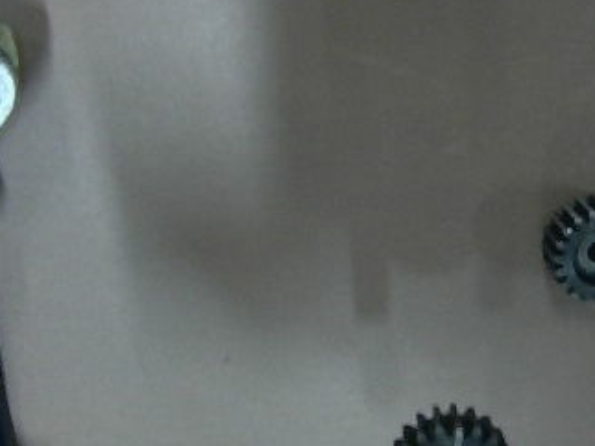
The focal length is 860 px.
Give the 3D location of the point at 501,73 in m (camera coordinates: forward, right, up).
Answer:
(0.168, 0.041, 0.030)

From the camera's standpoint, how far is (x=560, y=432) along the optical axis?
0.19 meters

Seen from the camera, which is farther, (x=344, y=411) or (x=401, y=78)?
(x=344, y=411)

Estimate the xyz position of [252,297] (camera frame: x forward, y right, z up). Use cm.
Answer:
(18.4, -0.9, -1.6)

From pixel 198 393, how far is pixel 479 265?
68 millimetres

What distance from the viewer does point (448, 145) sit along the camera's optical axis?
0.566 feet

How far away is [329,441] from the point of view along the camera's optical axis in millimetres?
195

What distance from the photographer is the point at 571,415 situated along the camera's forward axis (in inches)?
7.57

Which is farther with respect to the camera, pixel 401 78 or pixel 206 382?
pixel 206 382

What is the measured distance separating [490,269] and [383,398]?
38 mm

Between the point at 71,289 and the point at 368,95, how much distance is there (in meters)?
0.07

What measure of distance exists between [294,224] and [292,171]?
0.038ft

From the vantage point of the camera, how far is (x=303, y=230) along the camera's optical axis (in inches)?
7.06

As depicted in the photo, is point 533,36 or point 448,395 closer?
point 533,36

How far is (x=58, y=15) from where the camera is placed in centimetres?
16.7

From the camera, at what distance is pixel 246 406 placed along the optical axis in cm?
19.3

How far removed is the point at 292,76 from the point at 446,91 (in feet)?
0.10

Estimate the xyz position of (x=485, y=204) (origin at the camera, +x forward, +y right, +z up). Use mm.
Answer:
(177, 39, 4)

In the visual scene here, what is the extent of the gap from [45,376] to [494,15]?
0.397 ft

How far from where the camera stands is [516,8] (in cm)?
16.4

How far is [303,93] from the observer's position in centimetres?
17.0
